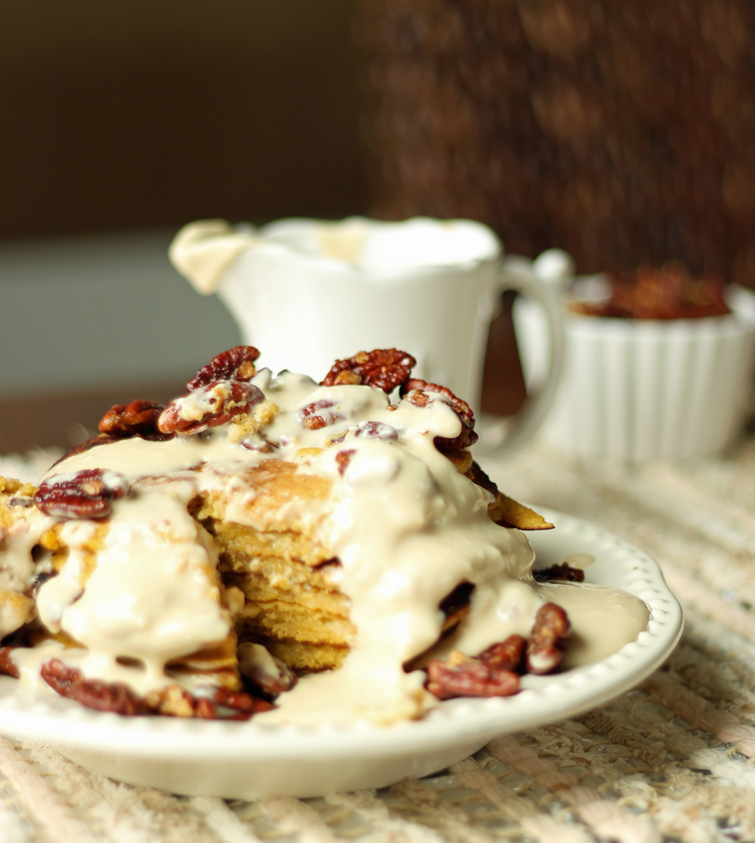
Which sits closer to the camera, the spot at (661,351) or the pitcher spout seen at (207,251), in this frame? The pitcher spout seen at (207,251).
Let me know the depth of the white ceramic pitcher seen at (369,294). About 0.54m.
What is the distance between the camera and the pitcher handle seen at (551,303)? About 0.61m.
Length of the straight line joining the white ceramic pitcher seen at (369,294) and the pitcher spout seen at (207,251)? About 0.06m.
What's the camera depth reading for the spot at (224,408)? About 0.43m.
